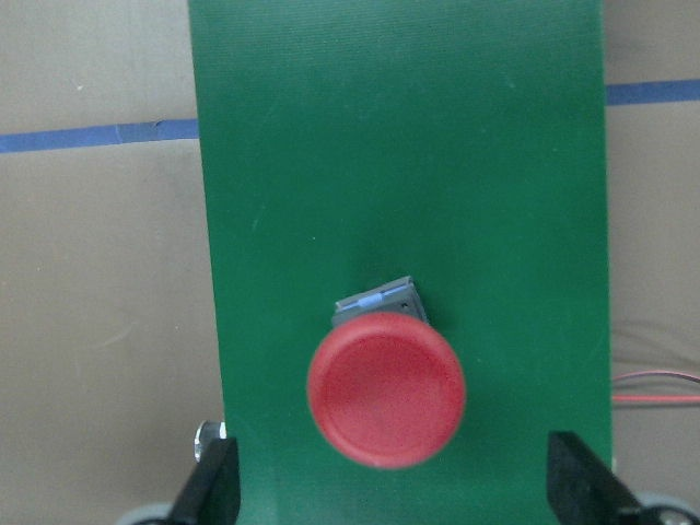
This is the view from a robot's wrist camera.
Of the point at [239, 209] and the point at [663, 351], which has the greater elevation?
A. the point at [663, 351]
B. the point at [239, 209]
B.
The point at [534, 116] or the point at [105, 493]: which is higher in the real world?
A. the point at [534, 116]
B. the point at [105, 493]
A.
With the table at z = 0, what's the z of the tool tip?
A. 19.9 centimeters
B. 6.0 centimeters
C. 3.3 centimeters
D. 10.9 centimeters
D.
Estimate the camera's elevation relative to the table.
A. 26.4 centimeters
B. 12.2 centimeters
A.
